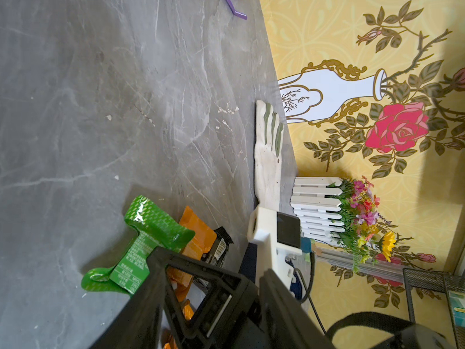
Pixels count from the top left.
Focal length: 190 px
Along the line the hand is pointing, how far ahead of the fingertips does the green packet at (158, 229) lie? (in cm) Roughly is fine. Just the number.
8
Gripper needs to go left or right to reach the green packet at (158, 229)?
left
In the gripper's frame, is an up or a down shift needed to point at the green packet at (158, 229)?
down
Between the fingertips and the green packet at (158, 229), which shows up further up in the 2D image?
the green packet at (158, 229)
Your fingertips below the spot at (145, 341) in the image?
no
